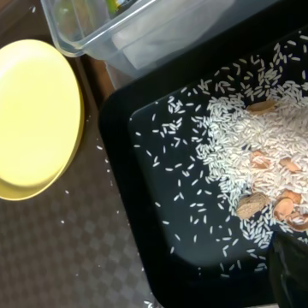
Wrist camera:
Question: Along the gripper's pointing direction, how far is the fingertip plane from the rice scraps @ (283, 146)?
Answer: 12.2 cm

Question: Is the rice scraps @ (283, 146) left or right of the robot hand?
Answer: Right

